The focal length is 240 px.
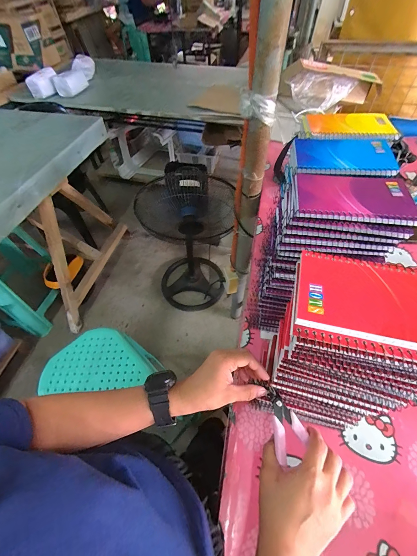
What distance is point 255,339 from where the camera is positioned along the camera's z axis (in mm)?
489

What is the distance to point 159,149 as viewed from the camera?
214.7 cm

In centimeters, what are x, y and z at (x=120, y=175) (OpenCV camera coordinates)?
(-74.6, -86.5, 205.6)

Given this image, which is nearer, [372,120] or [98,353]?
[372,120]

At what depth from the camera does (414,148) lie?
0.89 m

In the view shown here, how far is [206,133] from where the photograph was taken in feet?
4.88

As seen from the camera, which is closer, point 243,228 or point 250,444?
point 250,444

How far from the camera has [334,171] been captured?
33.4 centimetres

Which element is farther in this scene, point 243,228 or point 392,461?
point 243,228

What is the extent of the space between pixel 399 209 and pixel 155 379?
1.204ft

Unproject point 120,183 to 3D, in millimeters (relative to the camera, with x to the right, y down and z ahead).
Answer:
(-747, -803, 2067)

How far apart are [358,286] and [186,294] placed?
1.33 m

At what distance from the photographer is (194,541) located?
9.88 inches

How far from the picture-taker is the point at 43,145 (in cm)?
100.5

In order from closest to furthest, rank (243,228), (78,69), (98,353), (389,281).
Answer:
(389,281), (98,353), (243,228), (78,69)

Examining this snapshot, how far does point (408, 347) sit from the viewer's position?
190 mm

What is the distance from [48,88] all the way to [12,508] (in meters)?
2.23

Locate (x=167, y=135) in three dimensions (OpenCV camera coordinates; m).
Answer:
(-0.312, -1.093, 1.860)

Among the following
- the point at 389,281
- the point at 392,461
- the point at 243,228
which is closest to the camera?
the point at 389,281

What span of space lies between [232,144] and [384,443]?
1.53 metres

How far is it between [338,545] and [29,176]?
1.19 metres

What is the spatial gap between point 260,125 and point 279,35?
15.7cm

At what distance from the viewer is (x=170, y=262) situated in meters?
1.67
